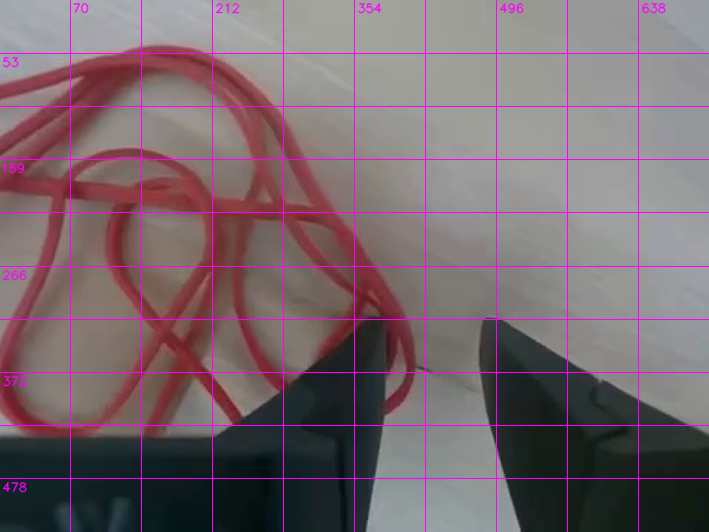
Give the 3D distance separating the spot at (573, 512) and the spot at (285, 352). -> 0.066 m.
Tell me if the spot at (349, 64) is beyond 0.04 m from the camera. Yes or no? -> Yes.
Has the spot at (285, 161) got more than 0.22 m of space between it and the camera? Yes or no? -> No.
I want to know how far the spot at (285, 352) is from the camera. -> 0.110 m.
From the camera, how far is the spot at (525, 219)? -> 0.108 m.
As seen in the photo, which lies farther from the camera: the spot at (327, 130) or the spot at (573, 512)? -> The spot at (327, 130).
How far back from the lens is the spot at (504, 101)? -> 0.103 m.
